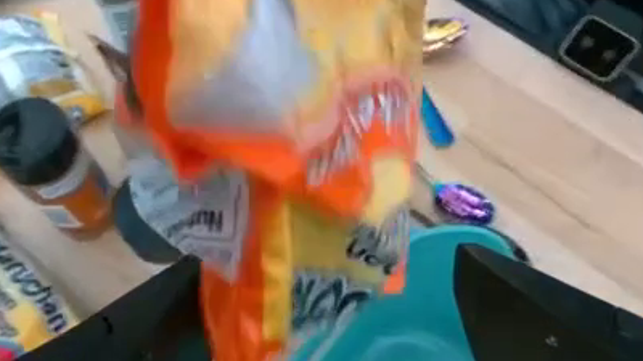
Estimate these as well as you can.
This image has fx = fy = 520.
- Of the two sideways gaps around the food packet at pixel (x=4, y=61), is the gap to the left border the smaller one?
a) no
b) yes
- b
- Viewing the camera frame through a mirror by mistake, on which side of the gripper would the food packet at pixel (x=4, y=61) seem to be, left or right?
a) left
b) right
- b
